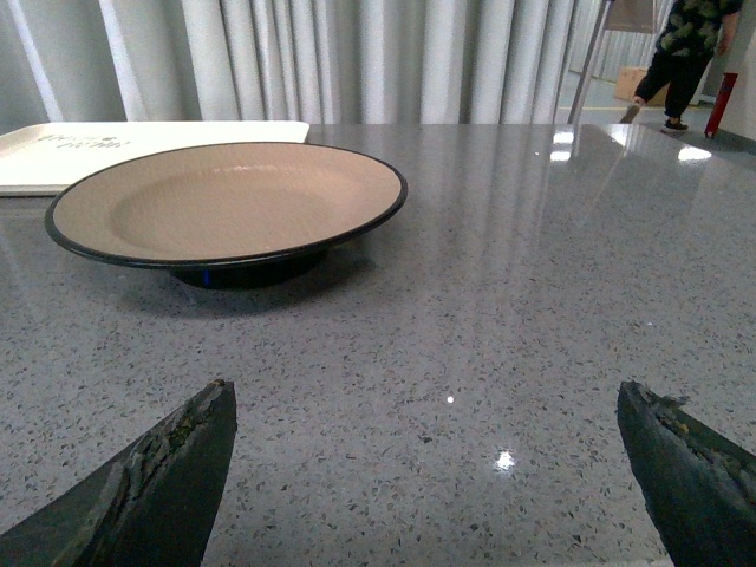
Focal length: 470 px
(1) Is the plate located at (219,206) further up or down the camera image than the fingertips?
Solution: Up.
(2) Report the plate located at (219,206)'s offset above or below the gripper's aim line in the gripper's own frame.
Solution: Down: 2.2 inches.
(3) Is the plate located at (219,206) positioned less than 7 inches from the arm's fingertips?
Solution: No.
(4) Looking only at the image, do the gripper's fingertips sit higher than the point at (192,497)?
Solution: Yes.
